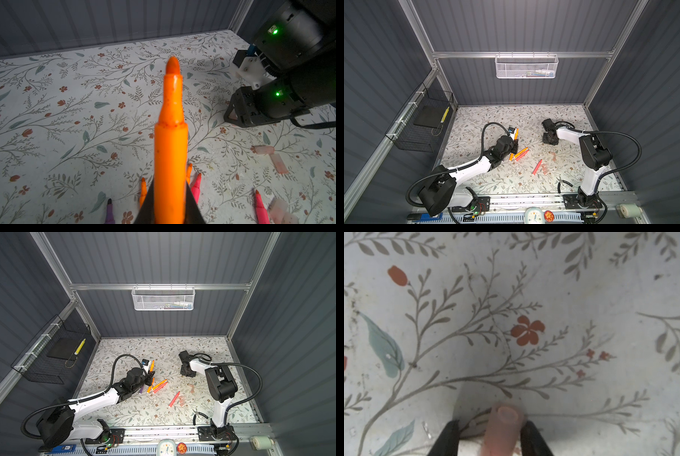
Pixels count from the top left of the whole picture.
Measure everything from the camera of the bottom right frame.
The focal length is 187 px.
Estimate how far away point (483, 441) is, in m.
0.096
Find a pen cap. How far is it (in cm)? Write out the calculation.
Location: (495, 449)
Edges: (481, 445), (513, 454)
Apparent size = sqrt((513 - 481)^2 + (454 - 445)^2) = 33 px
Real size: about 1.6 cm
Distance from the camera = focal length * real size / apparent size = 187 * 1.6 / 33 = 9.1 cm
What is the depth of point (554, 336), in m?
0.089
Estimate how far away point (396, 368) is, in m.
0.092
